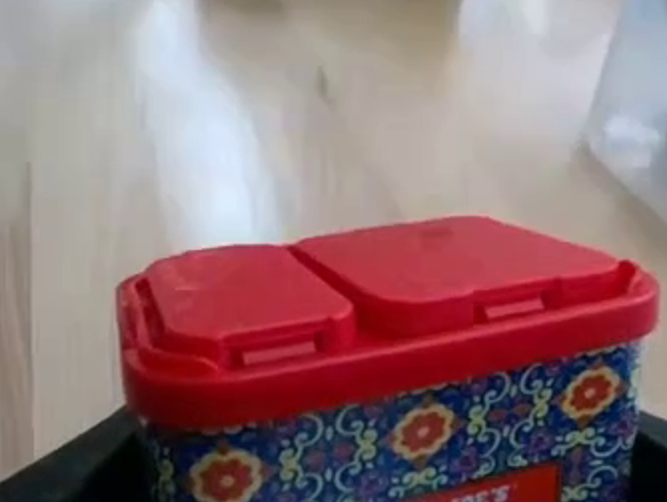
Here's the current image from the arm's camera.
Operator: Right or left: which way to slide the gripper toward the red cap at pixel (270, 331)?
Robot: That's left.
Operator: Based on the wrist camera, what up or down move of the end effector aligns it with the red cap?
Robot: A correction of 3 cm up.
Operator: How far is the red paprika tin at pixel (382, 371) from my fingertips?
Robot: Roughly 4 cm.
